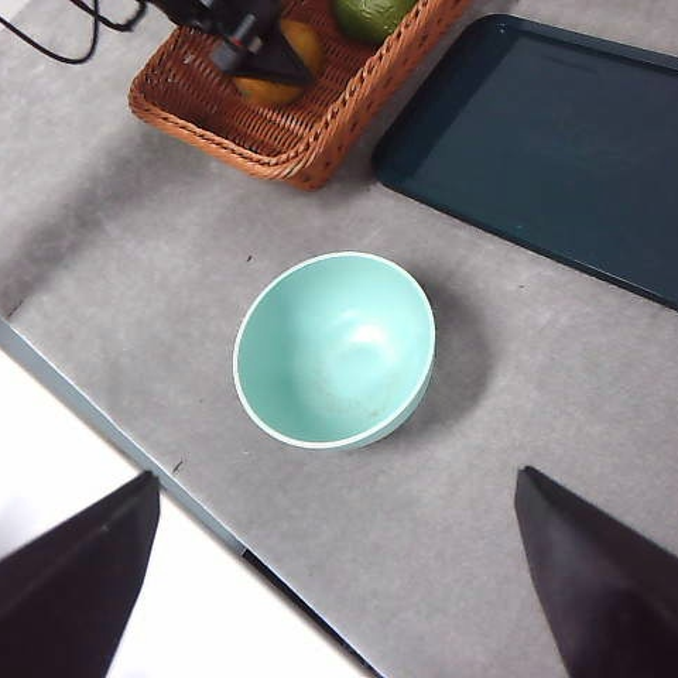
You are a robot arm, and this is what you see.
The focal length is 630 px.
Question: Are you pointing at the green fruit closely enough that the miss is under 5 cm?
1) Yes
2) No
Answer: 2

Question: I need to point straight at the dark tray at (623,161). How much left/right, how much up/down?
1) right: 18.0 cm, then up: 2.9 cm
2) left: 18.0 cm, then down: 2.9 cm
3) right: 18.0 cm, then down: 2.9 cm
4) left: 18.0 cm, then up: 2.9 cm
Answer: 1

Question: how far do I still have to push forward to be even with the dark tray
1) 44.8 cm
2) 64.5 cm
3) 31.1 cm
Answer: 3

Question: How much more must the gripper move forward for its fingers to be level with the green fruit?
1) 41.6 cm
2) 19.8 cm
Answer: 1

